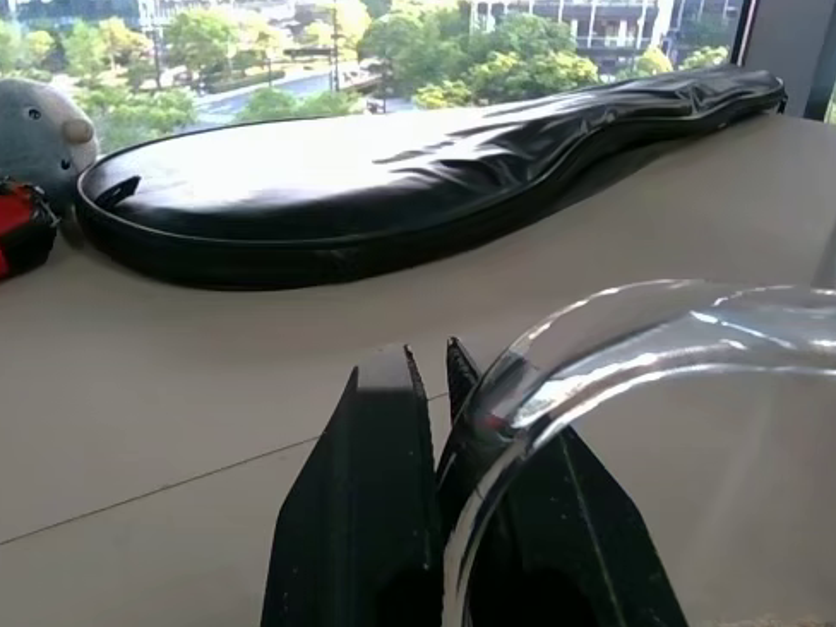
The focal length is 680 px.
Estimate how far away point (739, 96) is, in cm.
55.9
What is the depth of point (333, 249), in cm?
28.3
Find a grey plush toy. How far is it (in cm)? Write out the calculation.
Location: (24, 132)
Opposite edges: (10, 177), (51, 87)
Size in pixels = √((51 − 10)² + (177 − 87)²) = 99 px
True size ≈ 5.2 cm
Distance = focal length × true size ÷ size in pixels = 680 × 5.2 ÷ 99 = 35.7 cm
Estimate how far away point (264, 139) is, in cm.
42.3
